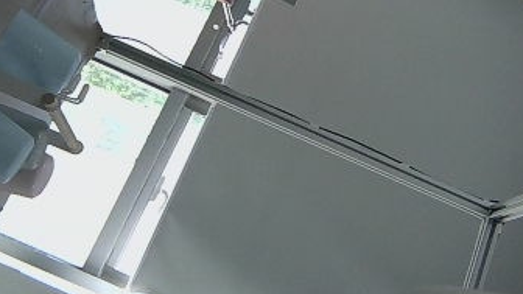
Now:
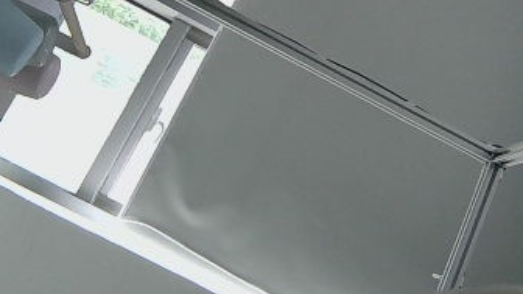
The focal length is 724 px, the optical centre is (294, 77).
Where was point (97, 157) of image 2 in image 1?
[102, 231]
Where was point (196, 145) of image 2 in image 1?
[200, 213]
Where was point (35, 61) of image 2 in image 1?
[27, 164]
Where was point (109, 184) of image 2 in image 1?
[116, 256]
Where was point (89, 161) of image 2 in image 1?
[94, 234]
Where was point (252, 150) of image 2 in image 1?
[256, 214]
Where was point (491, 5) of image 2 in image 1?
[482, 55]
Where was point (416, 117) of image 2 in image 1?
[408, 180]
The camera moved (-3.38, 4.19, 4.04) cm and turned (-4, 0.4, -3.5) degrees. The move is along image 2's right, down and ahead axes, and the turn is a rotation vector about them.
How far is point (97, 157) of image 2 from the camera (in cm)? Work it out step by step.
In image 1: (102, 231)
Lens distortion: small
Without the rotation = (102, 231) rotated by (4, -0.4, 3.5) degrees = (91, 167)
Disparity in y = 167 - 157 = 10 px
Pixels from centre = 167 - 77 = 90 px
Depth = (focal length * move down - pixels from centre * move ahead) / disparity = (724 * 4.19 - 90 * 4.04) / 10 = (3033.56 - 363.6) / 10 = 2669.96 / 10 = 267.0 cm
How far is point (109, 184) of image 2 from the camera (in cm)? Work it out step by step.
In image 1: (116, 256)
Lens distortion: small
Without the rotation = (116, 256) rotated by (4, -0.4, 3.5) degrees = (104, 192)
Disparity in y = 192 - 184 = 8 px, too small to triangulate
Depth by eye ~ 269.2 cm
